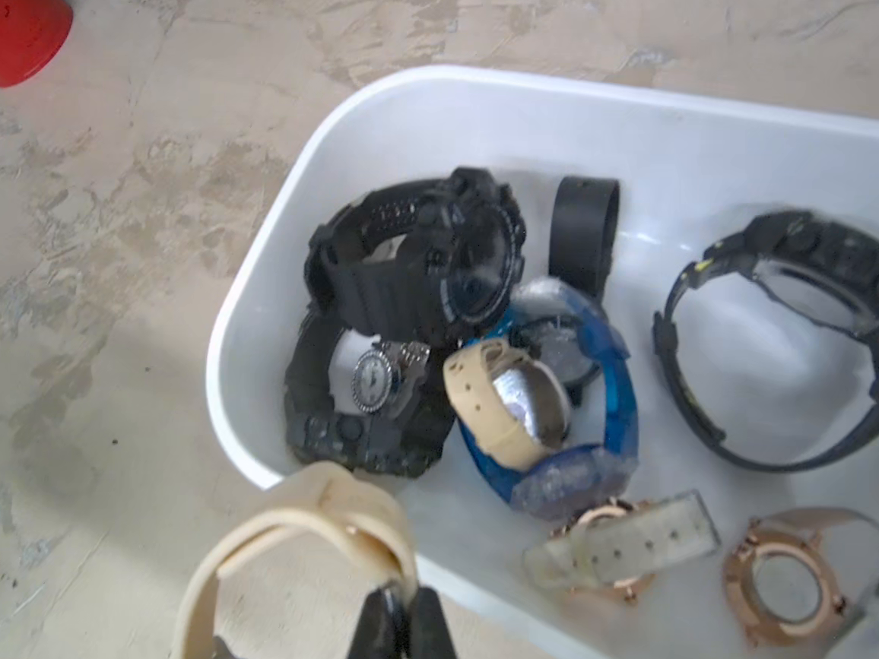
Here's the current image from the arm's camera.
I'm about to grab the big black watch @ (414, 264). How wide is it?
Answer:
0.080 m.
